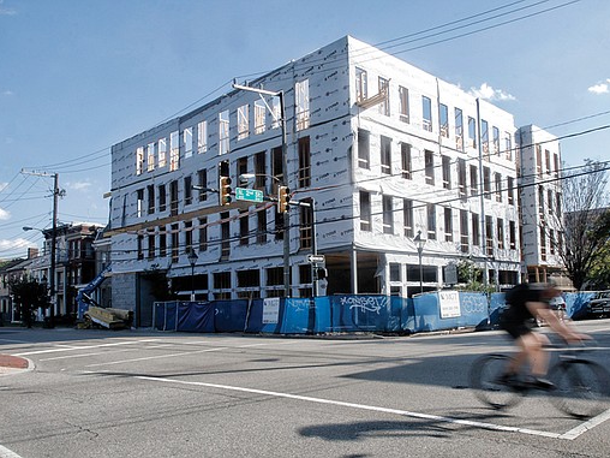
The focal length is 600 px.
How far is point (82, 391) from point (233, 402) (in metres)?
3.61

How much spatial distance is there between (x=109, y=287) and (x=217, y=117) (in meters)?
22.6

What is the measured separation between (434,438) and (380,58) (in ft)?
98.4

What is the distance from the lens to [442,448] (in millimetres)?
5868

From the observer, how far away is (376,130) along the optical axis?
33.1 metres

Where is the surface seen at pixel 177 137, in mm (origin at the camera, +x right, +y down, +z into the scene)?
(-9710, -6931, 45582)

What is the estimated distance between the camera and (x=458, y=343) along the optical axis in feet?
60.7

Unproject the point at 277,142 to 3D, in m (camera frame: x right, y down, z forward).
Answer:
(-1.58, -5.07, 35.16)

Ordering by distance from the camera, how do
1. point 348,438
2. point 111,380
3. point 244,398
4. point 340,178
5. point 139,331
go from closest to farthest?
1. point 348,438
2. point 244,398
3. point 111,380
4. point 340,178
5. point 139,331

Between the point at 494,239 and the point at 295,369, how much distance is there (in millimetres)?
33656

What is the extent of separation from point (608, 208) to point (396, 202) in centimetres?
2022

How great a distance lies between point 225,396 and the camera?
9.55m

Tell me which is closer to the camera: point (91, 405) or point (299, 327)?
point (91, 405)

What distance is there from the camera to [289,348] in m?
18.7

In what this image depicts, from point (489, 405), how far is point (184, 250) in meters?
36.9

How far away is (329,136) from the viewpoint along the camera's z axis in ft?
106

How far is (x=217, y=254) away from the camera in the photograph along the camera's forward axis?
39.9 meters

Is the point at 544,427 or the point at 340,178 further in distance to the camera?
the point at 340,178

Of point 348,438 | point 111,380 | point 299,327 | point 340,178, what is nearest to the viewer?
point 348,438

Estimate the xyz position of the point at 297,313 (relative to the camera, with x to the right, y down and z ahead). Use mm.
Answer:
(-344, 3711, 26501)

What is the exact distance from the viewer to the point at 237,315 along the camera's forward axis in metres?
29.9

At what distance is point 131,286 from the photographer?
48060mm
